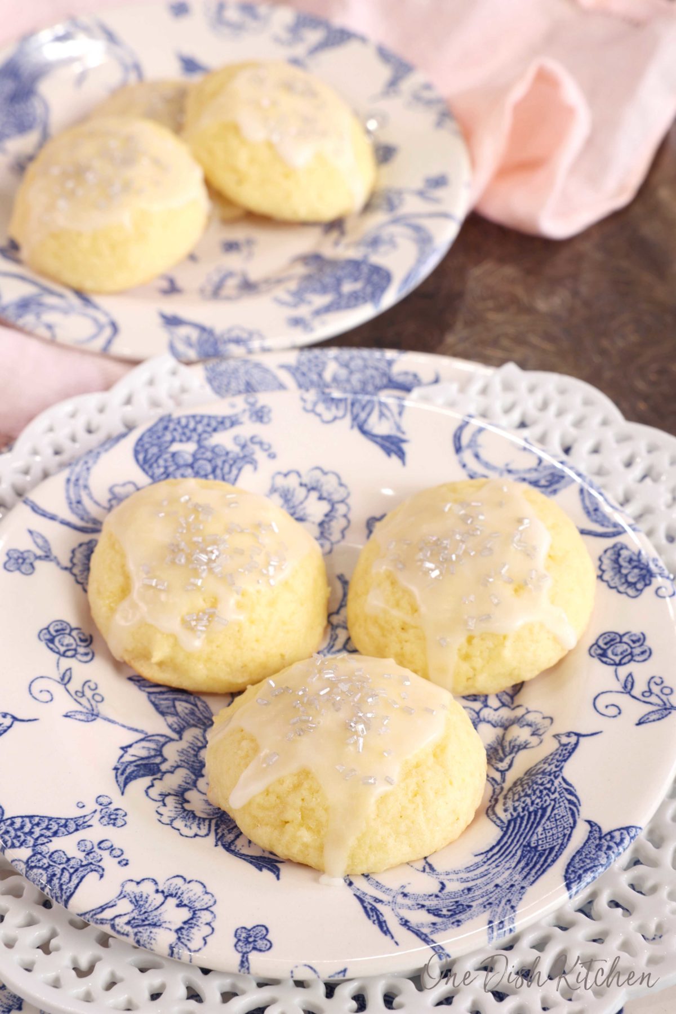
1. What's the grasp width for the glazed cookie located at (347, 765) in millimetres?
64
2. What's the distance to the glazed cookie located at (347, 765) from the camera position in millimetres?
351
